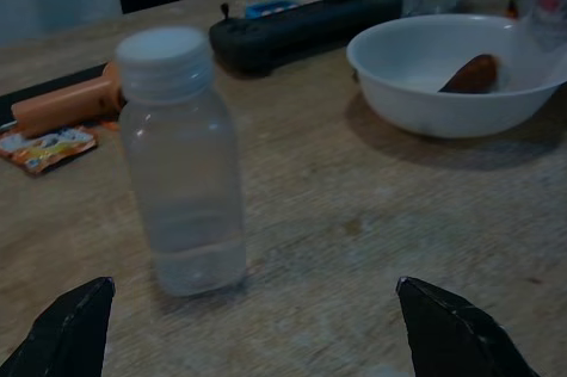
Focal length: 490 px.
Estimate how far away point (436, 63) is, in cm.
42.0
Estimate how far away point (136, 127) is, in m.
0.197
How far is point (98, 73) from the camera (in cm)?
49.3
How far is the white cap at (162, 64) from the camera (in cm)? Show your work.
Real size ≈ 3.6 cm
Endpoints: (119, 73), (210, 56)
Size in pixels = √((210 − 119)² + (73 − 56)²) = 93 px
Distance from the camera = focal length × real size / size in pixels = 490 × 3.6 / 93 = 19.0 cm
